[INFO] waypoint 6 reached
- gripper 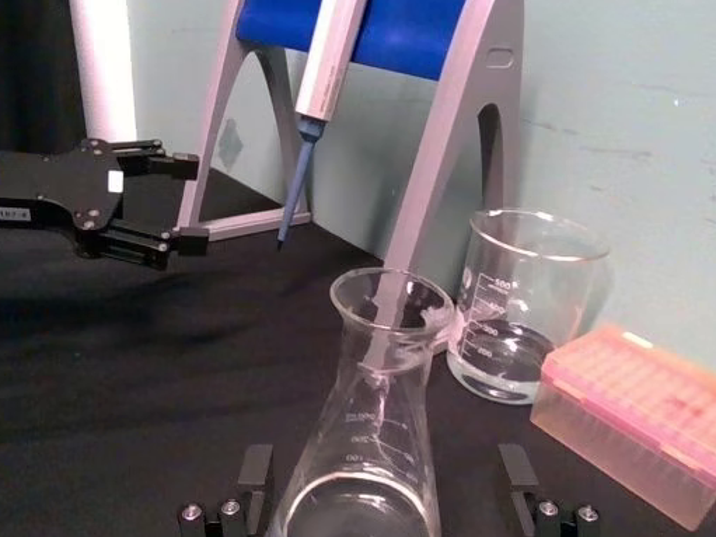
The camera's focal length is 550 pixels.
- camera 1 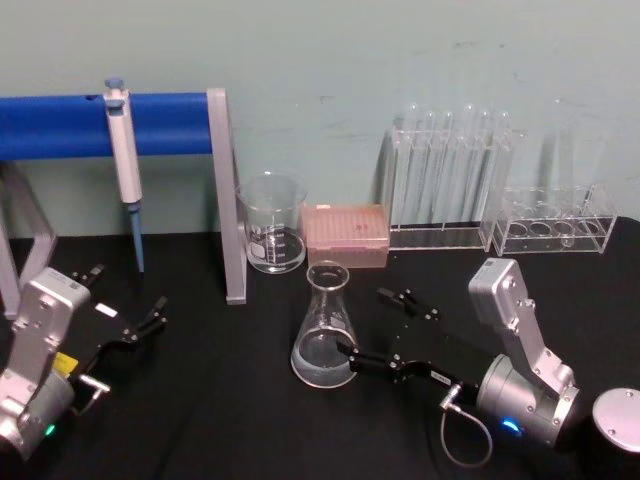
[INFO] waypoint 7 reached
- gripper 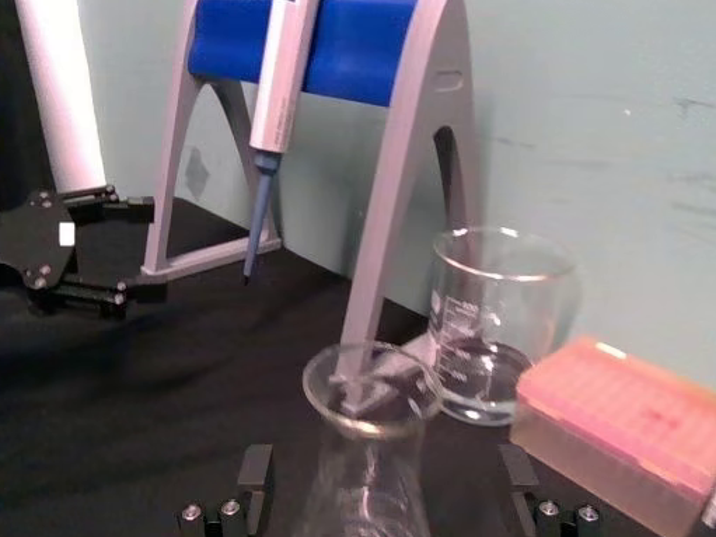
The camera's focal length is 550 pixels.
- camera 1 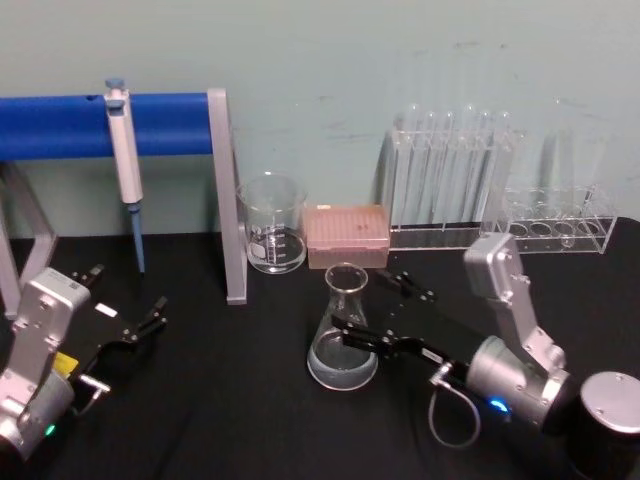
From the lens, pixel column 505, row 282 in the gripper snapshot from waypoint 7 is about 33.8 cm away.
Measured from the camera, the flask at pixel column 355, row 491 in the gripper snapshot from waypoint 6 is 21.9 cm away.
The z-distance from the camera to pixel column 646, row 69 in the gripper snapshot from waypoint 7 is 34.2 cm.
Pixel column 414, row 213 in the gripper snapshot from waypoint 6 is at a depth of 36.9 cm.
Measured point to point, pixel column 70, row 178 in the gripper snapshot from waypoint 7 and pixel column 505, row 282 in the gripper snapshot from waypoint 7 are 95.4 cm apart.
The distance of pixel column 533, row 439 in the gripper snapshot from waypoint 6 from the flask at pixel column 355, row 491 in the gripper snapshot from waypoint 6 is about 18.4 cm.
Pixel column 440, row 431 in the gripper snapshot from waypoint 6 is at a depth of 35.8 cm.
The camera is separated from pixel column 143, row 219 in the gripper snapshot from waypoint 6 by 63.6 cm.
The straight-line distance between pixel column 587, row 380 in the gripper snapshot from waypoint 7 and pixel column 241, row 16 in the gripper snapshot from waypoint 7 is 38.8 cm.
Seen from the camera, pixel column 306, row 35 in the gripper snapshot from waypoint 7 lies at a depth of 39.2 cm.
